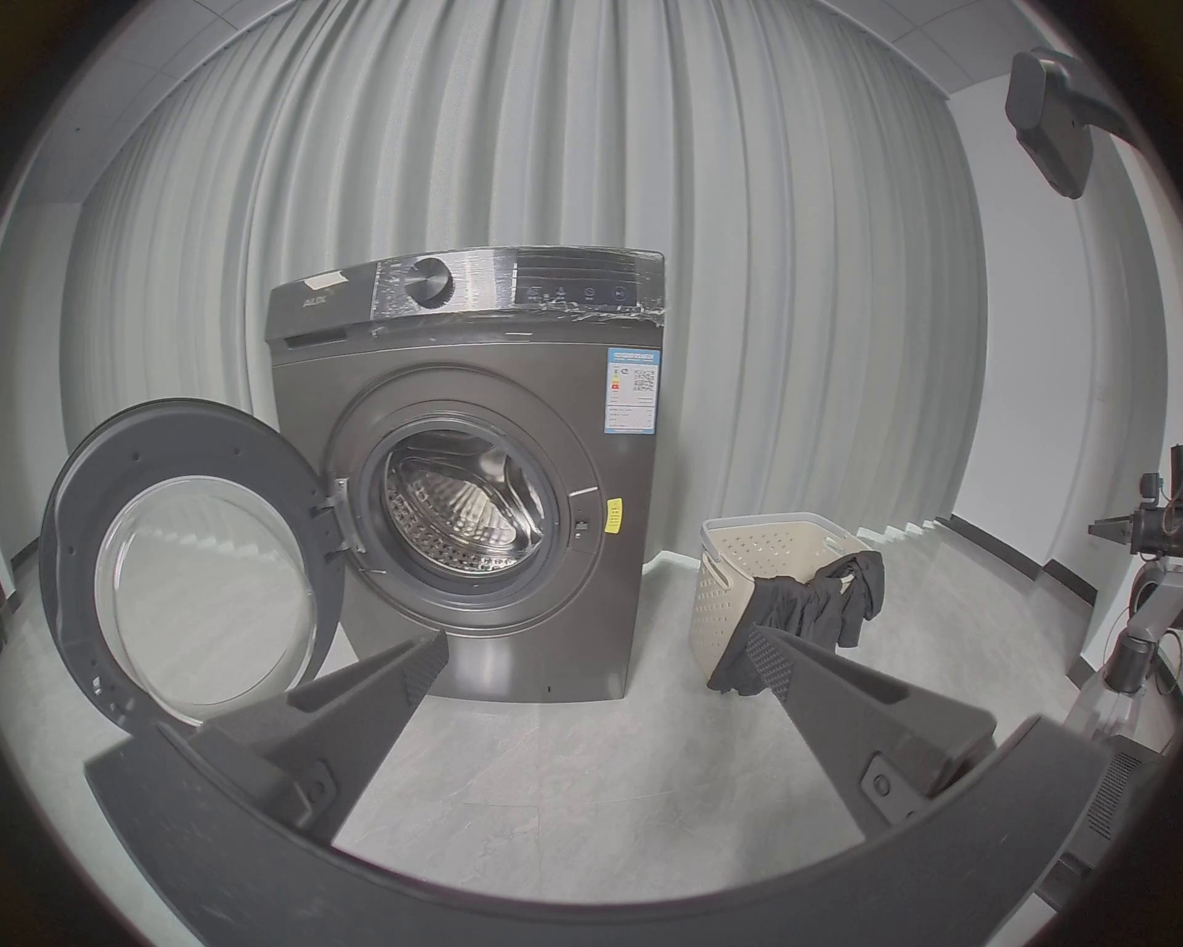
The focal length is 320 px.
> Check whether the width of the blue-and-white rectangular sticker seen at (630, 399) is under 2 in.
No
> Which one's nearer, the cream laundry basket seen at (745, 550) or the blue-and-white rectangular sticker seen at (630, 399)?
blue-and-white rectangular sticker
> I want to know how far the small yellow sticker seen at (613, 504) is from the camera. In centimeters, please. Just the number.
45.4
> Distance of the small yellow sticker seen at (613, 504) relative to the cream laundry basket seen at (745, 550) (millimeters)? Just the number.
518
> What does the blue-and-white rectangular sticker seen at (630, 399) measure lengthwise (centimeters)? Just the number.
11.0
